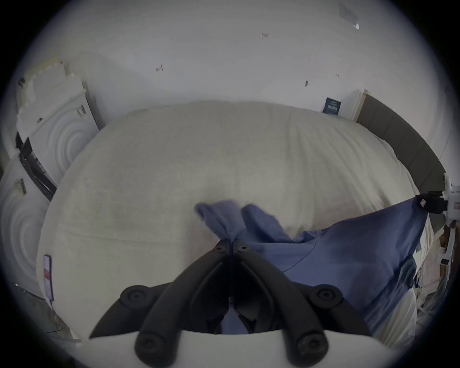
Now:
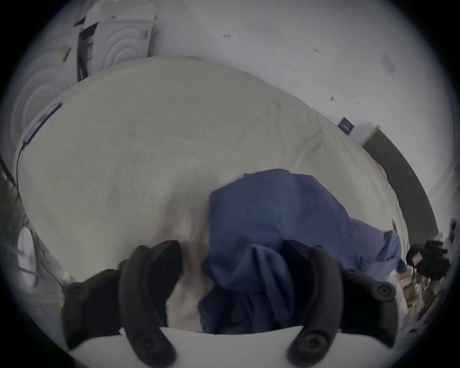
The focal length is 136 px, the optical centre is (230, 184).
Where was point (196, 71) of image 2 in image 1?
[133, 159]
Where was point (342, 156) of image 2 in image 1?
[342, 207]
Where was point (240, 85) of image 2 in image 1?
[184, 162]
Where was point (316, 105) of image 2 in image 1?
[291, 99]
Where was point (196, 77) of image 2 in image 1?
[131, 189]
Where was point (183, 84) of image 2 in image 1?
[120, 224]
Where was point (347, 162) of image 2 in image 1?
[349, 211]
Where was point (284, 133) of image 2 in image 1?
hidden
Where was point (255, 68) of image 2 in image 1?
[208, 90]
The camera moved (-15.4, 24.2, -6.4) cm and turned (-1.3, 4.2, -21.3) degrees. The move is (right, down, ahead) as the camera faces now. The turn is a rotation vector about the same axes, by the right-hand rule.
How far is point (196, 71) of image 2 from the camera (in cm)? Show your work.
Match in image 1: (133, 159)
Lens distortion: too large to triangulate
Depth ≈ 40.0 cm
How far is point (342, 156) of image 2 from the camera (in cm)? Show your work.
Match in image 1: (342, 207)
Lens distortion: too large to triangulate
Depth ≈ 35.2 cm
